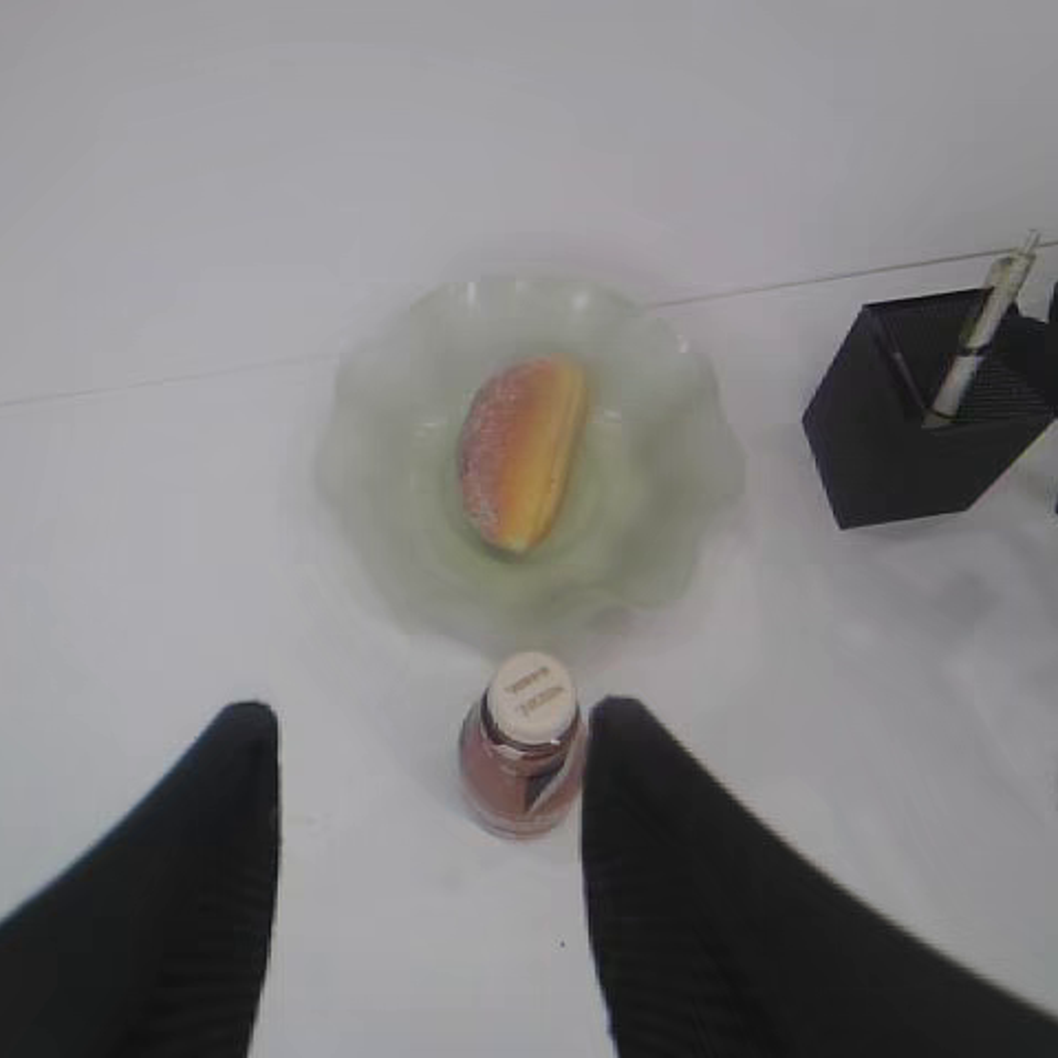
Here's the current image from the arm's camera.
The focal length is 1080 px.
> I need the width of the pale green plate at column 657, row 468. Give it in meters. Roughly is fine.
0.21 m
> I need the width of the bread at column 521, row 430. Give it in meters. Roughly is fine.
0.06 m
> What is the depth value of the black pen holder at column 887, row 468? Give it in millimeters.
525 mm
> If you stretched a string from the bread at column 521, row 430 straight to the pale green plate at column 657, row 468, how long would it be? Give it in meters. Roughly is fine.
0.09 m
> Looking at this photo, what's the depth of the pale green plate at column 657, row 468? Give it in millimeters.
591 mm
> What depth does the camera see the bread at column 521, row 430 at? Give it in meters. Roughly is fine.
0.56 m
